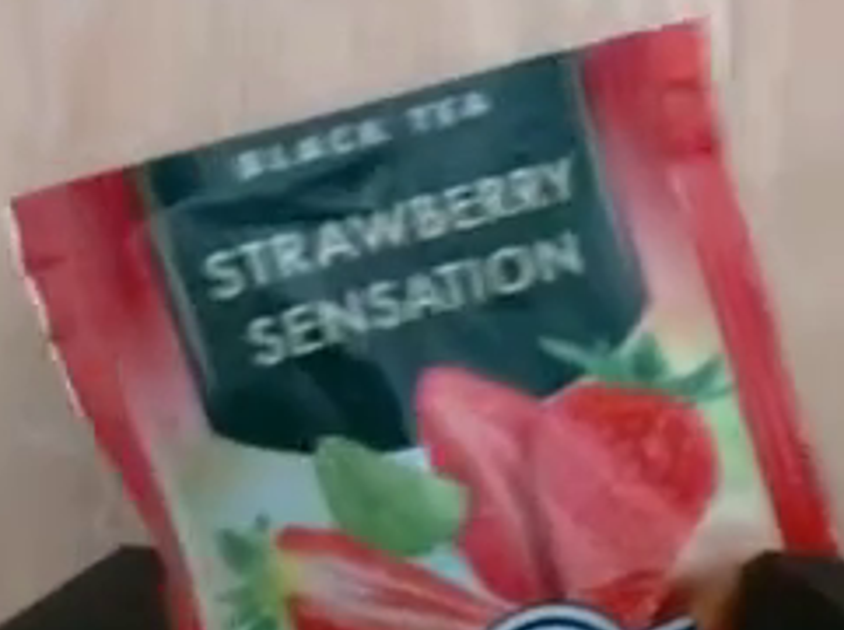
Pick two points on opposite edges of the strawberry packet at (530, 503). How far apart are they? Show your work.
Real span: about 5.6 cm
Endpoints: (174, 599), (796, 433)
Apparent span = sqrt((796 - 174)^2 + (599 - 433)^2) = 644 px
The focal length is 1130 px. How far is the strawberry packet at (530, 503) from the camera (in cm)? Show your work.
Depth = focal length * real span / apparent span = 1130 * 5.6 / 644 = 9.8 cm
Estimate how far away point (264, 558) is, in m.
0.094
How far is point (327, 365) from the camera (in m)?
0.094
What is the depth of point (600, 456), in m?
0.097
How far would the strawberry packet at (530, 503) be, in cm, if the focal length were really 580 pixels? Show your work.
Depth = focal length * real span / apparent span = 580 * 5.6 / 644 = 5.0 cm
